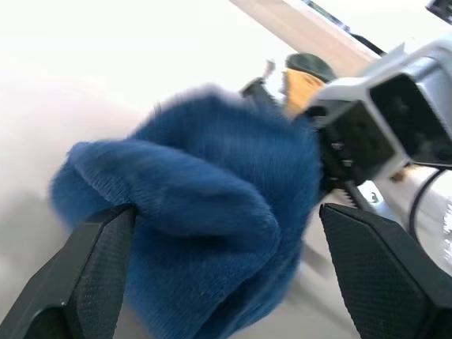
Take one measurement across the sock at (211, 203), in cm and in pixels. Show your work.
Actual span ≈ 8.6 cm
Endpoints: (147, 120), (283, 296)
Span in the image = √((283 - 147)² + (296 - 120)²) = 222 px
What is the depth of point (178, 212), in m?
0.096
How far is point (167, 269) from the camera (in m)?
0.105
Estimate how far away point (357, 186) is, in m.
0.158
